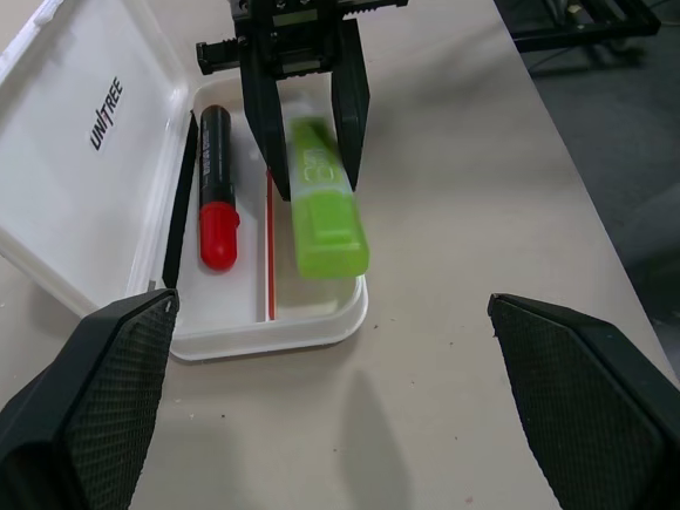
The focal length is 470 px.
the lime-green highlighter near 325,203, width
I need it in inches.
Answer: about 1.0 inches
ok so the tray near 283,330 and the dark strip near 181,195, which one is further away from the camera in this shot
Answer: the dark strip
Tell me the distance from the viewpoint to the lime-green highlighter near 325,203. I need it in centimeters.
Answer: about 17.7 centimeters
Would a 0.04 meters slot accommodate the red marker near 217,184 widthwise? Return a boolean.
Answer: true
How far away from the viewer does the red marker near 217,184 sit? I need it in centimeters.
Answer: about 22.8 centimeters
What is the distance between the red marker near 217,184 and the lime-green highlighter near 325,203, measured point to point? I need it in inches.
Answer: about 2.9 inches
